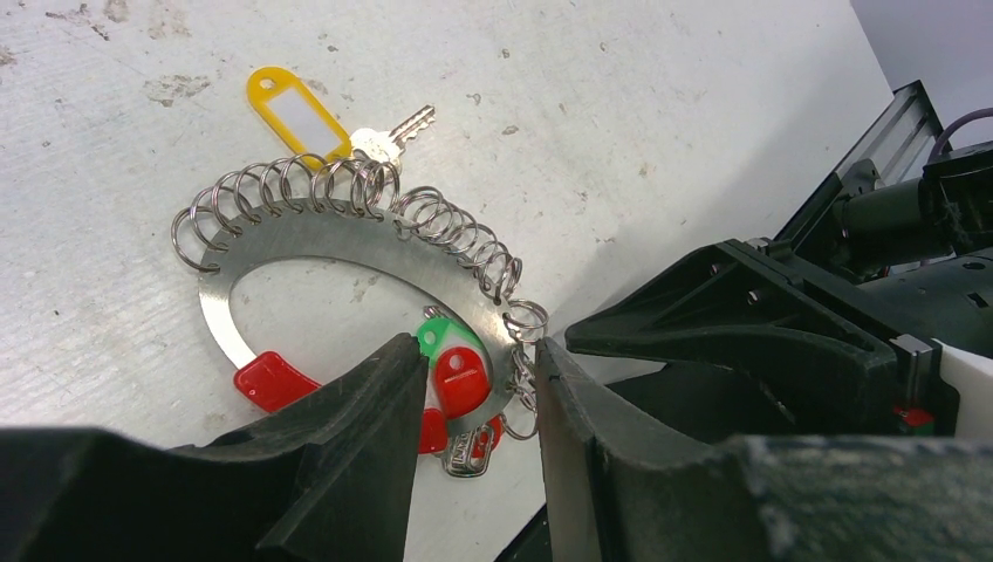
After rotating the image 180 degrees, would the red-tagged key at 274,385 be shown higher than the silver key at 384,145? yes
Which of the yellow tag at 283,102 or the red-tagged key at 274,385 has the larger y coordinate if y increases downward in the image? the red-tagged key
